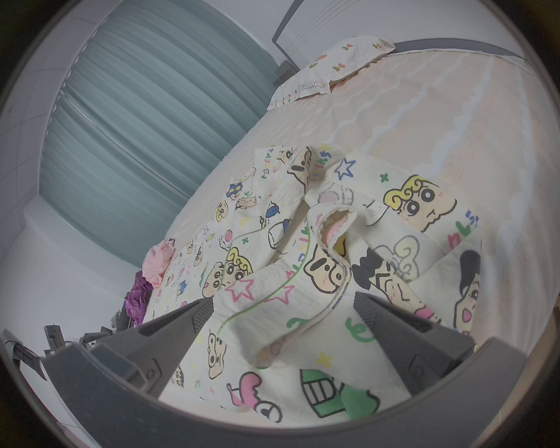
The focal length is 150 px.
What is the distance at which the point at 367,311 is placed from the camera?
2.72 inches

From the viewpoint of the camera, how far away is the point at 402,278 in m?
0.07

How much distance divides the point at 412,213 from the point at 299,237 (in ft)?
0.31

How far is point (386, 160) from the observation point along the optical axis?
0.379ft

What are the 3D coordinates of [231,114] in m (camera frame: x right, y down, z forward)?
(-0.460, -1.040, 1.199)

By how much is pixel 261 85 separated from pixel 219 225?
5.136ft

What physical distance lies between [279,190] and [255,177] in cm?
10.2

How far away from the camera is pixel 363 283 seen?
81 mm

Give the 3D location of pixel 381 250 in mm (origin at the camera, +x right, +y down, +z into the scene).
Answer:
(65, 17, 85)

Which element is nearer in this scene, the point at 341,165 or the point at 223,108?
the point at 341,165

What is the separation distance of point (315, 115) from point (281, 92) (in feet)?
1.97

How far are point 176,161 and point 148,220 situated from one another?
0.84 metres

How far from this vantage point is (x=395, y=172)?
0.304ft

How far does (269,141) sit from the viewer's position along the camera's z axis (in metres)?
0.41

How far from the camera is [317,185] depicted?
15.6 centimetres

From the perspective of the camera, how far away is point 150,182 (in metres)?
1.29

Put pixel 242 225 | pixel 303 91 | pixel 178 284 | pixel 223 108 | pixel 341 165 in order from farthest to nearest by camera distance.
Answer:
pixel 223 108
pixel 303 91
pixel 178 284
pixel 242 225
pixel 341 165

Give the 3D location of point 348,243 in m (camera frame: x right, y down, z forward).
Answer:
(0.048, 0.013, 0.098)

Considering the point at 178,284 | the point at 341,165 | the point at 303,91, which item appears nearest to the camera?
the point at 341,165

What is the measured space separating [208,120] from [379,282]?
65.28 inches

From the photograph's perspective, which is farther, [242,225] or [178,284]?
[178,284]

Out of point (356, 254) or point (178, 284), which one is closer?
point (356, 254)

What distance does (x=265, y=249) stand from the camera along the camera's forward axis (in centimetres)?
14.7
